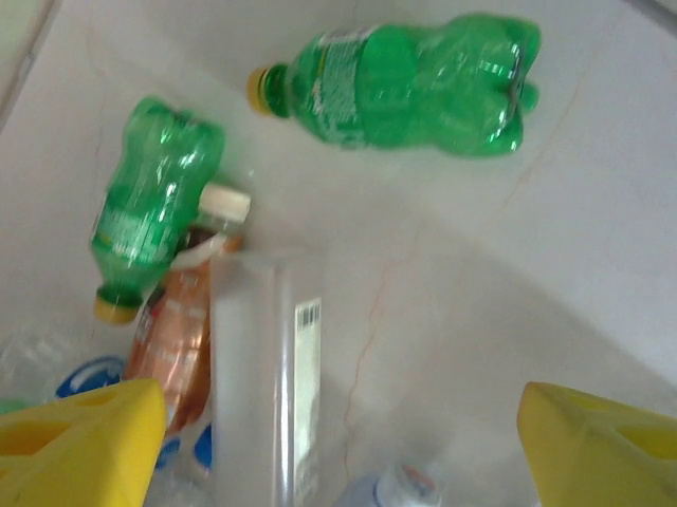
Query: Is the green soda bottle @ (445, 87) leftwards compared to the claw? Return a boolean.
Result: false
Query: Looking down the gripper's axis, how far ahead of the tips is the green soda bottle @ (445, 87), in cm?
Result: Projected onto the approach axis, the distance from the fingertips to the green soda bottle @ (445, 87) comes to 12.0 cm.
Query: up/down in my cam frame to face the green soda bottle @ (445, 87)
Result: For pointing at the green soda bottle @ (445, 87), the required shift in the wrist image is up.
